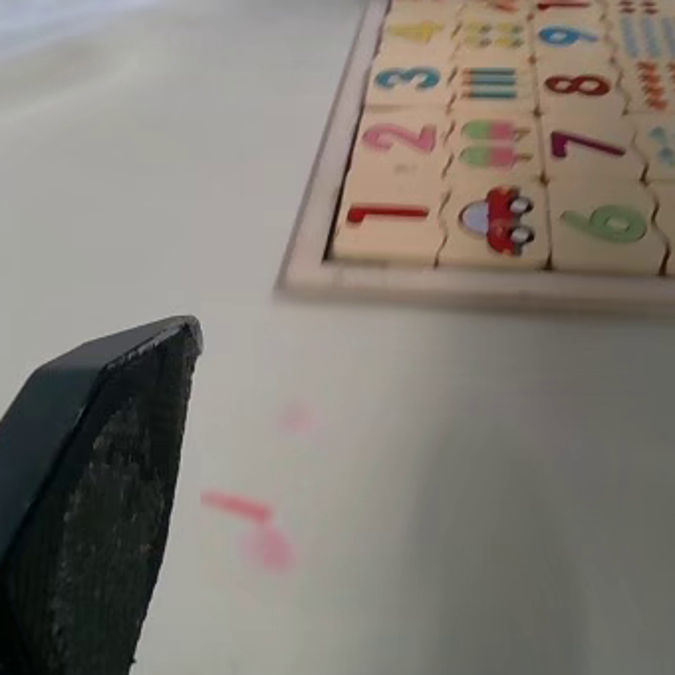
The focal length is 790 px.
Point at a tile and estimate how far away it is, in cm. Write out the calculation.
Position in the image: (604, 233)
Edges: (551, 226), (656, 229)
Size in the image = sqrt((656 - 551)^2 + (229 - 226)^2) = 105 px
Actual size ≈ 2.7 cm
Depth = focal length * actual size / size in the image = 790 * 2.7 / 105 = 20.3 cm
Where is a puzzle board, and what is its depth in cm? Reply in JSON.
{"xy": [535, 147], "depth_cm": 23.3}
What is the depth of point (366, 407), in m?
0.167
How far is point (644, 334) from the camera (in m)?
0.181
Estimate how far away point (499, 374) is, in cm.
17.3
